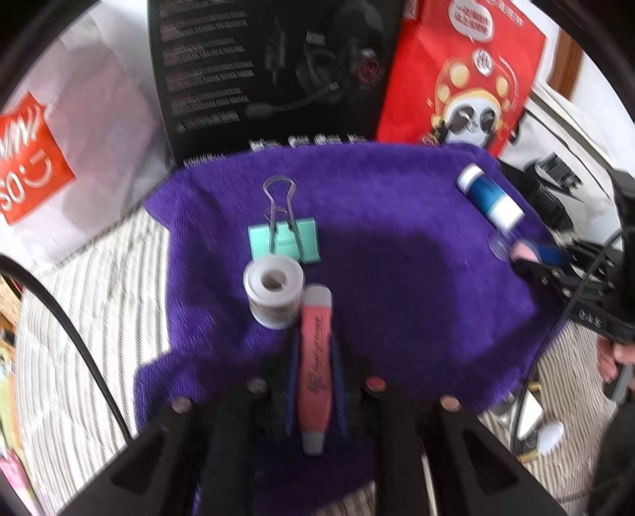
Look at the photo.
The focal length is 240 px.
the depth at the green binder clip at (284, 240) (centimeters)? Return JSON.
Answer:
{"answer_cm": 14.3}
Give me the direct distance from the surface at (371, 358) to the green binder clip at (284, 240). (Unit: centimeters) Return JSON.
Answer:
{"answer_cm": 8.4}
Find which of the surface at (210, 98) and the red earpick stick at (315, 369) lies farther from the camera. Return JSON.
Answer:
{"answer": "surface at (210, 98)"}
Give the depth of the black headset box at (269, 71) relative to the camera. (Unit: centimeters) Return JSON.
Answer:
{"answer_cm": 14.1}
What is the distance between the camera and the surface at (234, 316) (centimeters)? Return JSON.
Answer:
{"answer_cm": 12.5}
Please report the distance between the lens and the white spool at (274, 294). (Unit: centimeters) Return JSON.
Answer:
{"answer_cm": 10.9}
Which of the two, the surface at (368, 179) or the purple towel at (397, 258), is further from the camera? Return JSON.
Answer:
{"answer": "surface at (368, 179)"}
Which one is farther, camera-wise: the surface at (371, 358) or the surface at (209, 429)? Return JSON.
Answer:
{"answer": "surface at (371, 358)"}
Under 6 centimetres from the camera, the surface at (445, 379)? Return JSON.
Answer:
{"answer": false}
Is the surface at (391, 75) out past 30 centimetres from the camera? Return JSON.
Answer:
{"answer": false}
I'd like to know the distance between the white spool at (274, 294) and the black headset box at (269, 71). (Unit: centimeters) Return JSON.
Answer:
{"answer_cm": 17.5}
